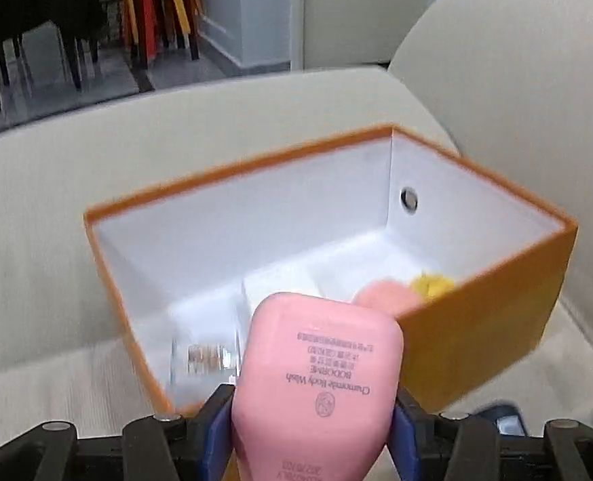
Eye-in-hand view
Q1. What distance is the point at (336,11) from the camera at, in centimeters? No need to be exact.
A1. roughly 186 centimeters

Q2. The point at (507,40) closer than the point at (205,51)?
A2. yes

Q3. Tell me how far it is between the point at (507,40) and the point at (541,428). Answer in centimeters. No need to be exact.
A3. roughly 41 centimeters

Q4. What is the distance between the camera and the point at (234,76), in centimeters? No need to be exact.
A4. roughly 193 centimeters

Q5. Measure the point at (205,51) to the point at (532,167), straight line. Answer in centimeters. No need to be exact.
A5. roughly 198 centimeters

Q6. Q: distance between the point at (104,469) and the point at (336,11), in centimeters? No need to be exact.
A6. roughly 202 centimeters

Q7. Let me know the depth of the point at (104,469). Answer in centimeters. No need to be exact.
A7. roughly 9 centimeters

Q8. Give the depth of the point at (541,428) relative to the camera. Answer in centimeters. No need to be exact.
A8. roughly 31 centimeters

